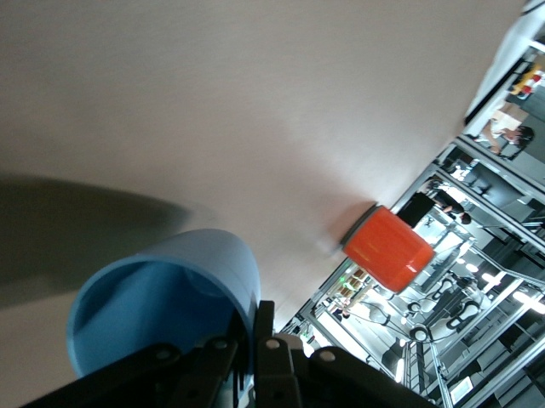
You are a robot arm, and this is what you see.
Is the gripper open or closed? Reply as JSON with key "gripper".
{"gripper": "closed"}
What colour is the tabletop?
beige
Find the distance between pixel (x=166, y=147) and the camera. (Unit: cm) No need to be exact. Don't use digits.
seventeen centimetres
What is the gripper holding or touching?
a blue cup
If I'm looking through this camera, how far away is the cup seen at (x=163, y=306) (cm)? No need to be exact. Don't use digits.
nineteen centimetres
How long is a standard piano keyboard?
A standard 88-key piano keyboard is about 1.2 metres long.
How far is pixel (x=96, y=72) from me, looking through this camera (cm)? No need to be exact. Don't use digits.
twelve centimetres
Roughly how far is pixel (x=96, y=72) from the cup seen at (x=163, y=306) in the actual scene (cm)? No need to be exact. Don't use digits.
thirteen centimetres
